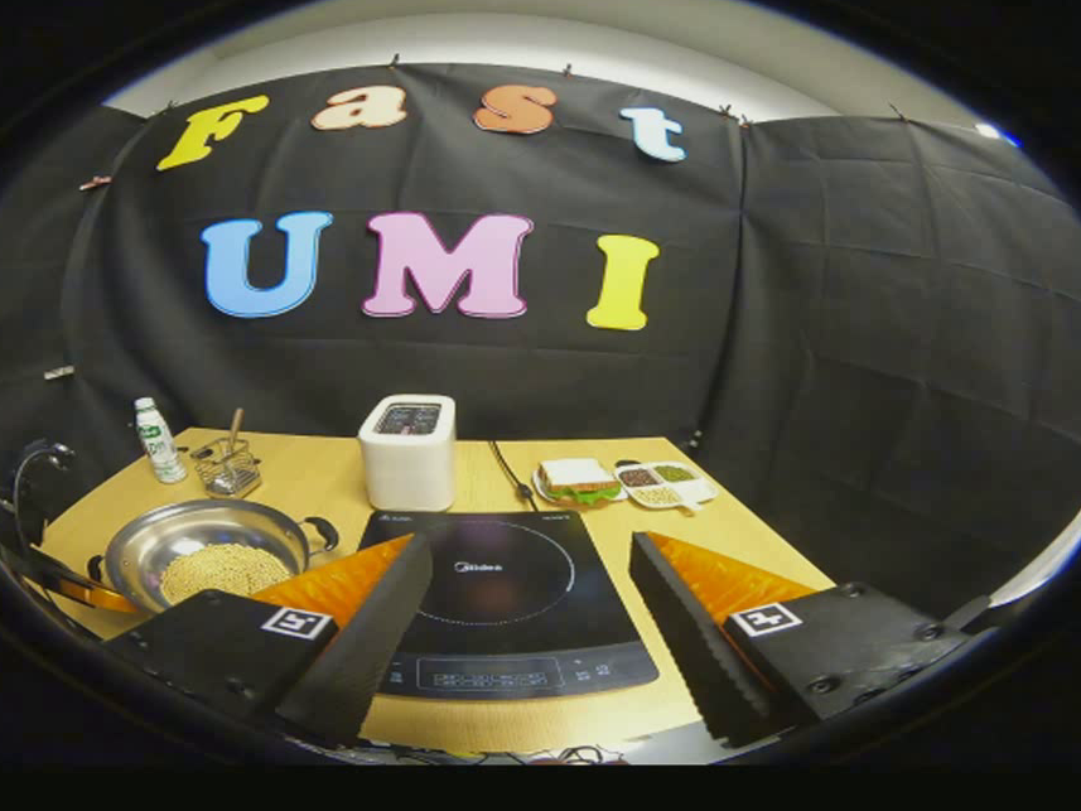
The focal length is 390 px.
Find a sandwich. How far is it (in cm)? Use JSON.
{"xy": [574, 482], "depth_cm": 56.4}
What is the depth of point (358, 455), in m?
0.724
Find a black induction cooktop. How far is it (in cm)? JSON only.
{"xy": [524, 633], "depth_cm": 28.6}
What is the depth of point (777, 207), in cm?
73.6
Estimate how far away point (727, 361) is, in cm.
99.3
